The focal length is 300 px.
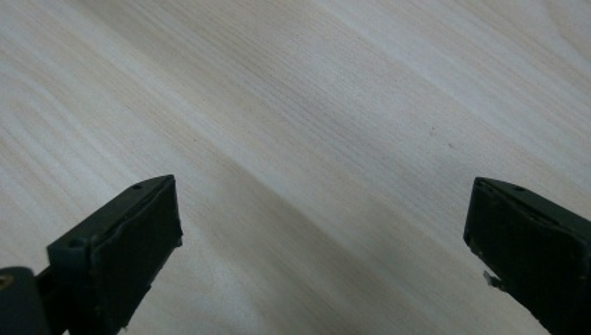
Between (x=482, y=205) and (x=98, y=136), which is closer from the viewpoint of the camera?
(x=482, y=205)

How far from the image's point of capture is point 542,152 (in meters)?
0.127

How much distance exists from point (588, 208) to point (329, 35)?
130 millimetres

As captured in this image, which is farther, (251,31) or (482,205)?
(251,31)

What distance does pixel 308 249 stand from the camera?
12.6 centimetres

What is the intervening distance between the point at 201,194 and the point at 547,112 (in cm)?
15.3

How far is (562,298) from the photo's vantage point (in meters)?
0.062

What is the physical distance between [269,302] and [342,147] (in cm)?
7.1

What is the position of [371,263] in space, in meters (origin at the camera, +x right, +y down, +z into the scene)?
(0.032, 0.039, 0.124)

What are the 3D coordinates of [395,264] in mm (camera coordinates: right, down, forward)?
(41, 39, 123)

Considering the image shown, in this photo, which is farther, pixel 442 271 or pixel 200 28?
pixel 200 28

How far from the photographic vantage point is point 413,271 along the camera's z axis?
0.402ft

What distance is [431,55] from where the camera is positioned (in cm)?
13.5

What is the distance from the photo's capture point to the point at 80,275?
0.184ft

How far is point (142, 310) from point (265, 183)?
0.073 m

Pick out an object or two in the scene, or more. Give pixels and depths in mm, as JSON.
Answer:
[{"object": "pale wooden table", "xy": [314, 105], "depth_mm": 134}]

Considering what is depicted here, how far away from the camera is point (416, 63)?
135mm

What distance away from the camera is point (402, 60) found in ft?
0.443
